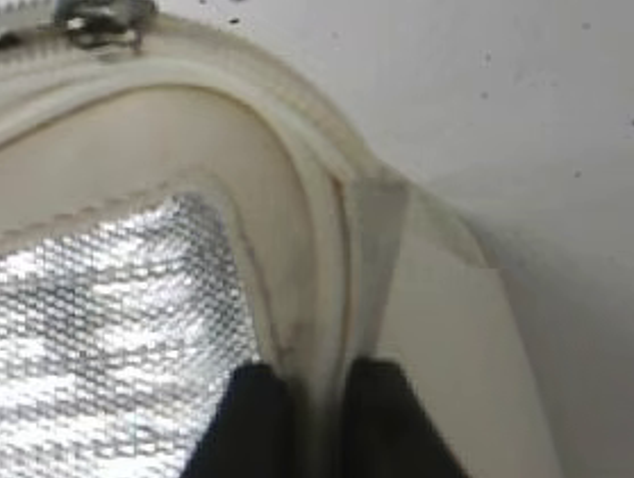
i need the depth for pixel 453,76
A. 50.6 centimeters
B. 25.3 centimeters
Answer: B.
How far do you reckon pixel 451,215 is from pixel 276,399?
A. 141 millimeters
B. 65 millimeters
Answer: A.
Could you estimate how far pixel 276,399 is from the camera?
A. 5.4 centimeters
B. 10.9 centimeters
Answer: B.
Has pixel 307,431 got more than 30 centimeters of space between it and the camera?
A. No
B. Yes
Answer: A.
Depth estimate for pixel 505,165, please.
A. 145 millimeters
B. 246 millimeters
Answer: B.
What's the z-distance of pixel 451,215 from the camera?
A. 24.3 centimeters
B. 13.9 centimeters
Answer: A.
